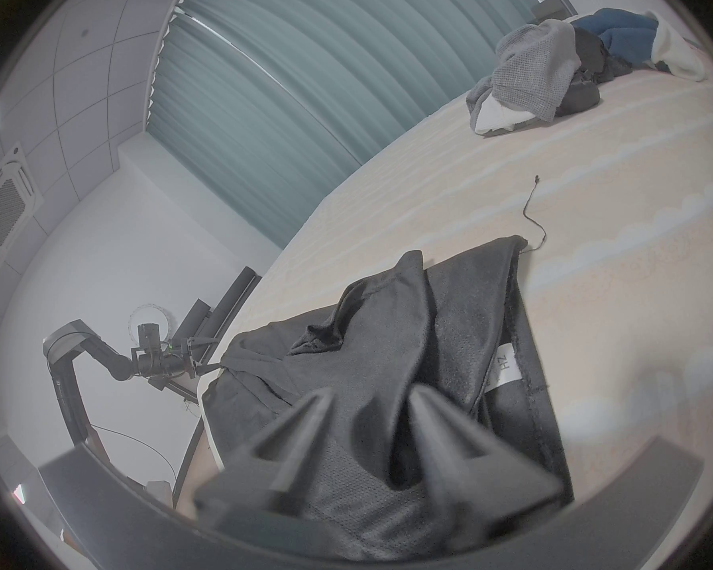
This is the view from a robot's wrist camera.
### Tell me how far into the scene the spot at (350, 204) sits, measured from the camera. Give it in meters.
0.602 m.

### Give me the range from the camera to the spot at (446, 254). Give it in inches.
6.2 in.

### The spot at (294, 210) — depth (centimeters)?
209.6 cm.

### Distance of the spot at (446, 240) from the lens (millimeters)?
167 mm.

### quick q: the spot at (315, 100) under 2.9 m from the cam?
Yes.

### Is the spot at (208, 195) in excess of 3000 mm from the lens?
No.

